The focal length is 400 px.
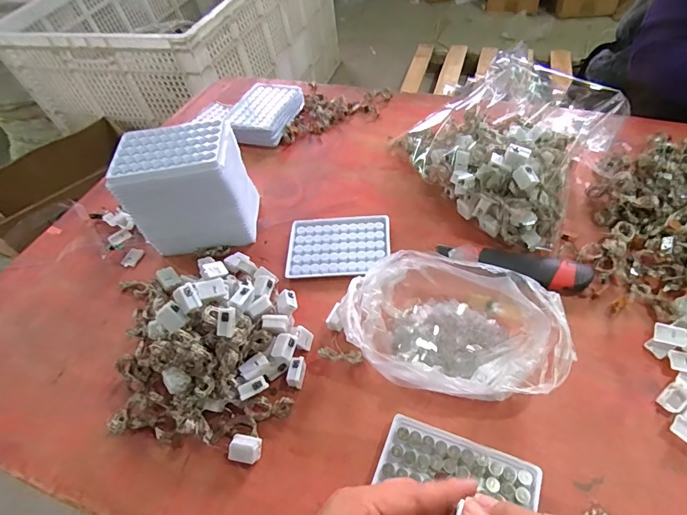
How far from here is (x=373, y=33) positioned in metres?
2.055

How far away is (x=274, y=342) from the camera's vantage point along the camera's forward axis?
16.34 inches

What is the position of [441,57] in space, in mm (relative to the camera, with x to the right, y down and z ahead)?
(434, -874, 1717)

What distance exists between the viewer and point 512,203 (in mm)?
467

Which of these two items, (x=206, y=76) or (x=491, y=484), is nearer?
(x=491, y=484)

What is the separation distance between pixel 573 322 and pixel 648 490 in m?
0.161

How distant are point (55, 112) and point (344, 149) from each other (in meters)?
1.181

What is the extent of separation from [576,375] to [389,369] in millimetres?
191

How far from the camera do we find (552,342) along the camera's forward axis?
350 millimetres

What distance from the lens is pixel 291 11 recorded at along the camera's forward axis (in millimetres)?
1400

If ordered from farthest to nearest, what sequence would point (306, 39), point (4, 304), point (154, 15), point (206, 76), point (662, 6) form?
point (154, 15), point (306, 39), point (206, 76), point (662, 6), point (4, 304)

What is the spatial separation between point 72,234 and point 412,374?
0.517 metres

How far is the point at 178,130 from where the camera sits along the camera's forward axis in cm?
49.9

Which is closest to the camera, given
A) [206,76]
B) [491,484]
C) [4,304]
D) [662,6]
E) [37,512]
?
[491,484]

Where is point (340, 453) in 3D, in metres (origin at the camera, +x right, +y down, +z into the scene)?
(-0.002, 0.179, 0.366)

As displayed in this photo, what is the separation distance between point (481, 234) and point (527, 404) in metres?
0.214

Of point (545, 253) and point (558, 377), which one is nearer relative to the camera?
point (558, 377)

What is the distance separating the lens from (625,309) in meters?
0.412

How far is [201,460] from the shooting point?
1.245ft

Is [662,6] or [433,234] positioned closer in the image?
[433,234]

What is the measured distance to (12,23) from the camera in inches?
49.24

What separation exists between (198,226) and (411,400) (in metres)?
0.334

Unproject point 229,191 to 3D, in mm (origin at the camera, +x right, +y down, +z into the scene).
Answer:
(-132, -78, 481)
